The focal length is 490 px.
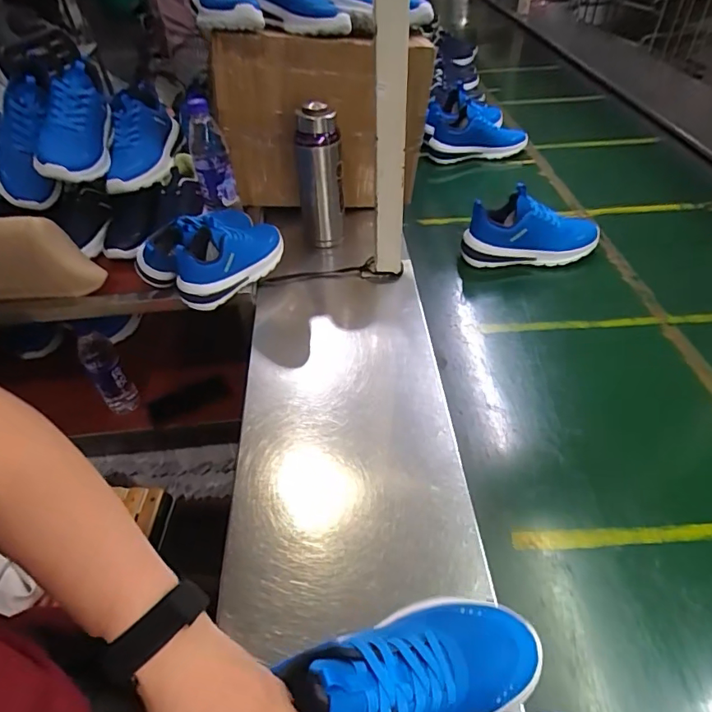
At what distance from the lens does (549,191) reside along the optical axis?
1.123 meters

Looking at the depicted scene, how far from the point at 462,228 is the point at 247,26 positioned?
1.669ft

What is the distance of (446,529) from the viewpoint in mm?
512

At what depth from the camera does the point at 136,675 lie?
0.918 feet

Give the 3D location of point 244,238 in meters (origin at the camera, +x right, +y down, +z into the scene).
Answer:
(-0.173, -0.183, 0.759)

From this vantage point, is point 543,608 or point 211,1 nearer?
point 543,608

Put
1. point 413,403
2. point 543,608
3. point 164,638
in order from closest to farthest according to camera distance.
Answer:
1. point 164,638
2. point 543,608
3. point 413,403

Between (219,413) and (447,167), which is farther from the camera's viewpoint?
(447,167)

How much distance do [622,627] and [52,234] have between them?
0.870 meters

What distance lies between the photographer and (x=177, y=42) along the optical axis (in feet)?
3.671

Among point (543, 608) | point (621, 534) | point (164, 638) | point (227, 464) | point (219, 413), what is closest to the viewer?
point (164, 638)

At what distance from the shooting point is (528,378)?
2.310 feet

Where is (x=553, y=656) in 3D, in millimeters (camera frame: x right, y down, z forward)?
(186, 282, 459)

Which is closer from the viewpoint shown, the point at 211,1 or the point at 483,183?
the point at 211,1

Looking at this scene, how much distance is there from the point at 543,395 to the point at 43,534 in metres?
0.605

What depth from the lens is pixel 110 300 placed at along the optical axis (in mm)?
763

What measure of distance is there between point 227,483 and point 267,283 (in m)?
0.581

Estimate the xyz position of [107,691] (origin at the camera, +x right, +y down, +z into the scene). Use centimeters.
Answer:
(-14.5, 19.6, 28.6)

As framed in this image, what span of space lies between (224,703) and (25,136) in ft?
2.685

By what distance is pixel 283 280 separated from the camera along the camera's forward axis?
0.836m

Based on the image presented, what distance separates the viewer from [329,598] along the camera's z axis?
1.556 feet

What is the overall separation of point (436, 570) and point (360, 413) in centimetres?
22.5

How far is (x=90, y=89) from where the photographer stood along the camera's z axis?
758mm
